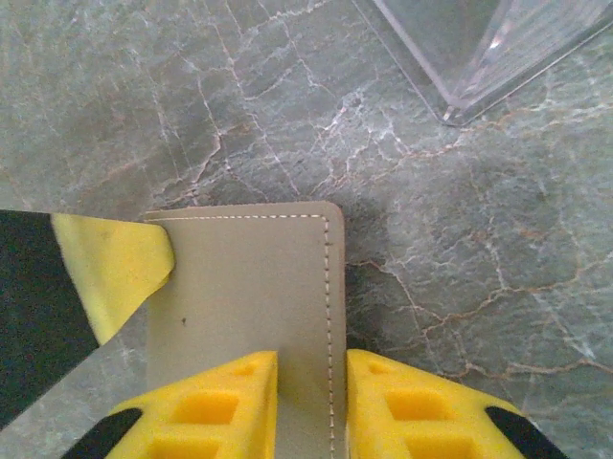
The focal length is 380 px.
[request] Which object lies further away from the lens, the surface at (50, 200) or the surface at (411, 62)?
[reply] surface at (50, 200)
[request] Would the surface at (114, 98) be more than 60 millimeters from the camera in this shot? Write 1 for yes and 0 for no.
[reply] 1
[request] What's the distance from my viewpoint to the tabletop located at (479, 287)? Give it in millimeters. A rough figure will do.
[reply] 94
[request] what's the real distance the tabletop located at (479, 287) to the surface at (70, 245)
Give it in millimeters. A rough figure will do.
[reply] 104
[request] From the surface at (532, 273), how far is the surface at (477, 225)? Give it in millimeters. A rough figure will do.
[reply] 17
